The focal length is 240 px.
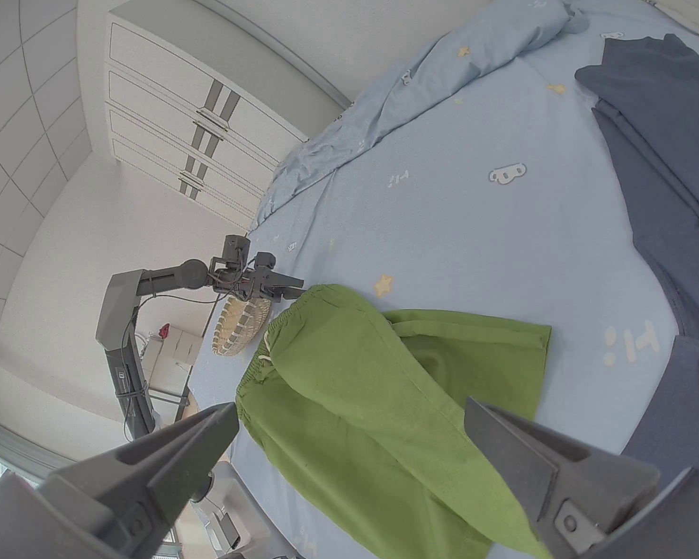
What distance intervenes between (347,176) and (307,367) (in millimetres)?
547

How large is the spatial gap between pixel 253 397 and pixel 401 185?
49.0 cm

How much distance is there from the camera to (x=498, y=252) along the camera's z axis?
25.3 cm

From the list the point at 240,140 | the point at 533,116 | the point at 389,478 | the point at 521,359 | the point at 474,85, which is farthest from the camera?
the point at 240,140

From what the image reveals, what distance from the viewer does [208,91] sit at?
1.070 m

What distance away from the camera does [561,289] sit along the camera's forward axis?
185mm

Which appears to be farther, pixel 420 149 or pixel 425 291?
pixel 420 149

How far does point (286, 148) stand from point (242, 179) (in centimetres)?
56.2

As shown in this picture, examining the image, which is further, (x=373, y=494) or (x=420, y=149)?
(x=420, y=149)

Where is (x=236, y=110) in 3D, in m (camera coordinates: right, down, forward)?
(-0.654, -0.992, 1.180)

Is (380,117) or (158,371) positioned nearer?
(380,117)

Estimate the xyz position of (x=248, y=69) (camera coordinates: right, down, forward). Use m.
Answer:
(-0.571, -1.208, 1.082)

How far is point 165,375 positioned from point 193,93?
3.243 meters

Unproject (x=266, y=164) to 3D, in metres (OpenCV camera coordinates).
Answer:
(-0.577, -0.808, 1.568)

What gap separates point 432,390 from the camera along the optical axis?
0.188 meters

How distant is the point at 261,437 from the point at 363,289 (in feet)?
1.071

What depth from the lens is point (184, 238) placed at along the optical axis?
2.402m

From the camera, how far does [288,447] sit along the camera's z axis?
285 mm

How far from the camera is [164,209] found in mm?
2208

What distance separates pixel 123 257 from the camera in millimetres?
2198

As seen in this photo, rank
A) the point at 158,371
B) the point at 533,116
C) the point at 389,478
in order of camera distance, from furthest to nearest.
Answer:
1. the point at 158,371
2. the point at 533,116
3. the point at 389,478

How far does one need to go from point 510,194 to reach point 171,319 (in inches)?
141.51

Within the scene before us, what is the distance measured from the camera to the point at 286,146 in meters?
1.401
